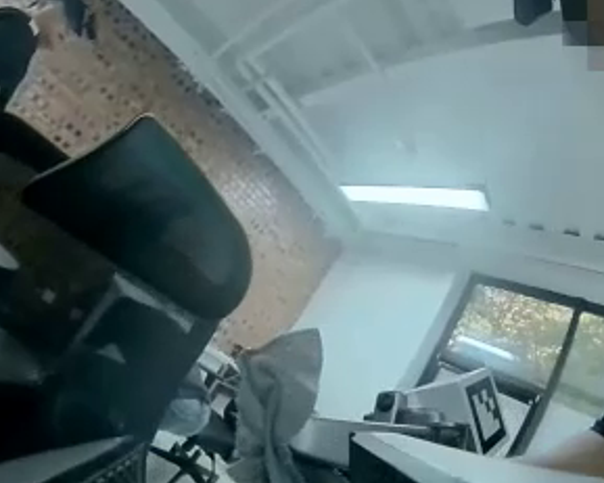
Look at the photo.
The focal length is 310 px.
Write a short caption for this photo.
A tilted view of a room with a dark chair, a draped grey cloth, a brick wall and a window with foliage outside.
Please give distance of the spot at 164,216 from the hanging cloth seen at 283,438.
0.31 metres
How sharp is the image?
Soft and somewhat blurry
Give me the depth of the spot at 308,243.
3.47 metres
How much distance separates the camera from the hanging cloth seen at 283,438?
0.15 metres
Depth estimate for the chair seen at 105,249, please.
0.35 metres
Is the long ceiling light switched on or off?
The long ceiling light is switched on.
